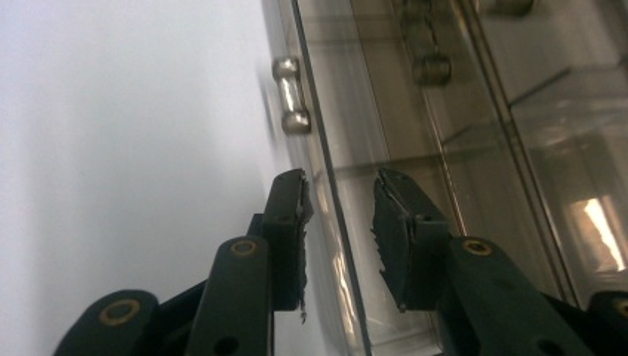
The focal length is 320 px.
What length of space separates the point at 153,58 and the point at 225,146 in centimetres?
5.6

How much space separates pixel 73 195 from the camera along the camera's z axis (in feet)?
0.436

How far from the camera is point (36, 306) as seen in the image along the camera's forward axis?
0.400 feet

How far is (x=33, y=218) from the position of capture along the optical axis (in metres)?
0.128

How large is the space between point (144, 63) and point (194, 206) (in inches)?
2.91

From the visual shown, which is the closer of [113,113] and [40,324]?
[40,324]

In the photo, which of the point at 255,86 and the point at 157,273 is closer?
the point at 157,273

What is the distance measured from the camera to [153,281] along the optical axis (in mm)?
130

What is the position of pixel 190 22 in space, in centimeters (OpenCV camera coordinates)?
(-6.2, -7.8, 16.1)

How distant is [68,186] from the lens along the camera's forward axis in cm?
13.4

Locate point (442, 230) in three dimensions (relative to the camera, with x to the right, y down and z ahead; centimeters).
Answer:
(2.9, 1.2, 7.2)

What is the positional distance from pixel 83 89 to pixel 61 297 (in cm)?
8.9

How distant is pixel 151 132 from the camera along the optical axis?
0.475 feet

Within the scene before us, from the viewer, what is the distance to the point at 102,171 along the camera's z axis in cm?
13.7

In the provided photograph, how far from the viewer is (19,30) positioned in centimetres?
14.5

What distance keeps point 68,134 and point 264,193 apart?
0.088m
